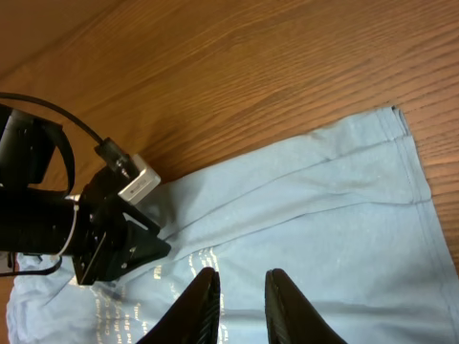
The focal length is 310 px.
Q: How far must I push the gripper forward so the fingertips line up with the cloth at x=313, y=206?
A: 0.217 metres
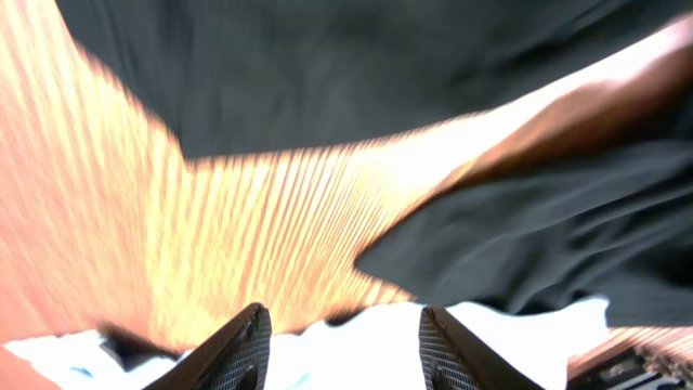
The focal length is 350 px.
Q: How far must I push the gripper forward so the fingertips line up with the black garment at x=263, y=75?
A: 0.104 metres
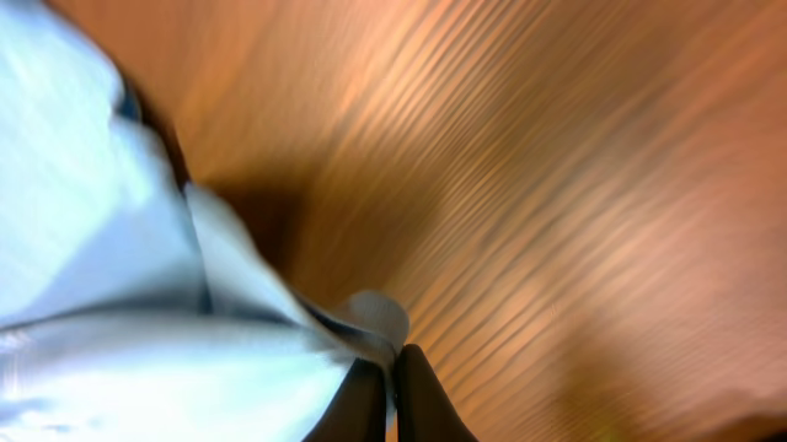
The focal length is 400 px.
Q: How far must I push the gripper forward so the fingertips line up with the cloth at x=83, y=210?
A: 0.158 metres
